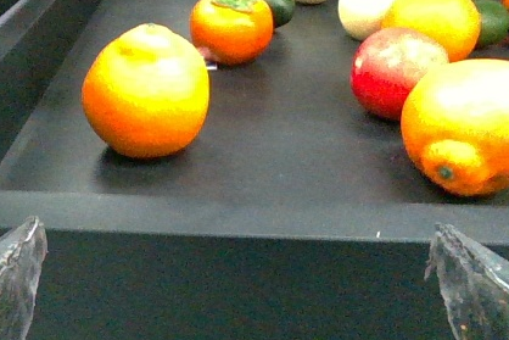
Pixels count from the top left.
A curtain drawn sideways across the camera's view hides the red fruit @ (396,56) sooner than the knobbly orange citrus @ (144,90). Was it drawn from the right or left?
Right
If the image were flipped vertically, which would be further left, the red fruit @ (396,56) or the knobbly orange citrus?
The knobbly orange citrus
